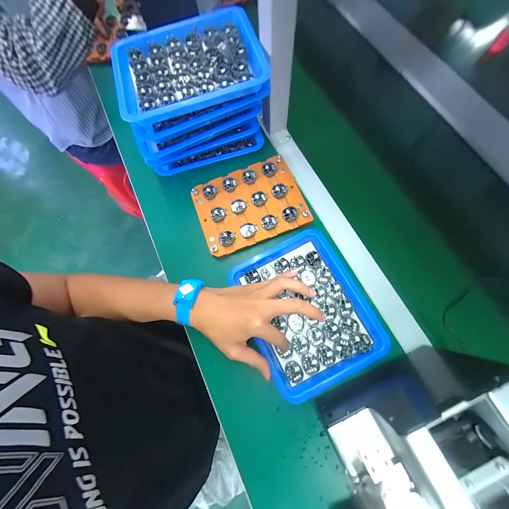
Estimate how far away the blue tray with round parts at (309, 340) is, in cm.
34.4
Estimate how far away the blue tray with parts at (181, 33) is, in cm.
33.7
